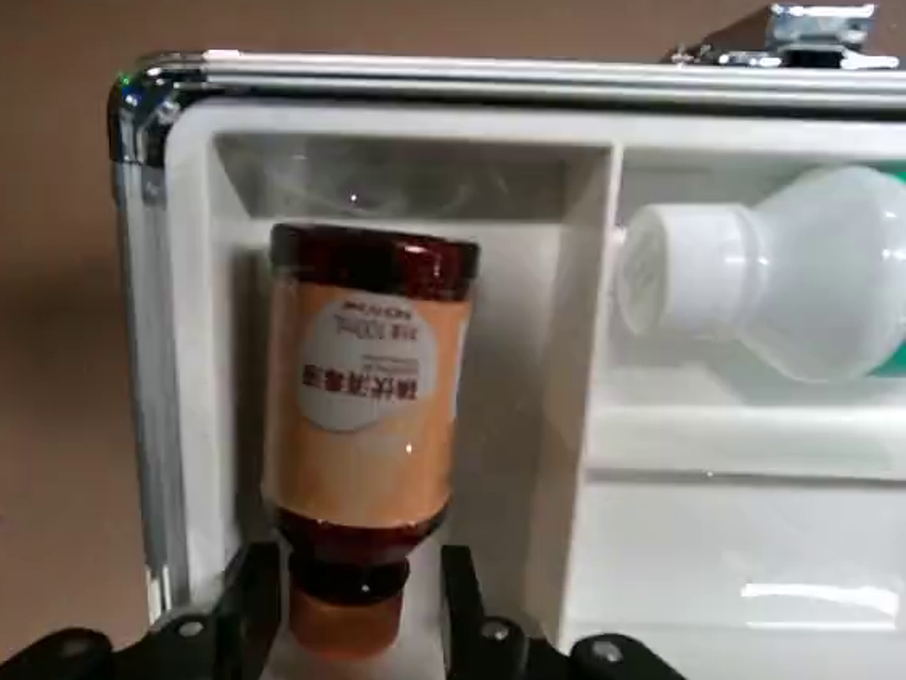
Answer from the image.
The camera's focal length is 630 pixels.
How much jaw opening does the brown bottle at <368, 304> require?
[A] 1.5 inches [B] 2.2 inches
A
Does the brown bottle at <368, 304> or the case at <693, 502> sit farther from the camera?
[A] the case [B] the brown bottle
A
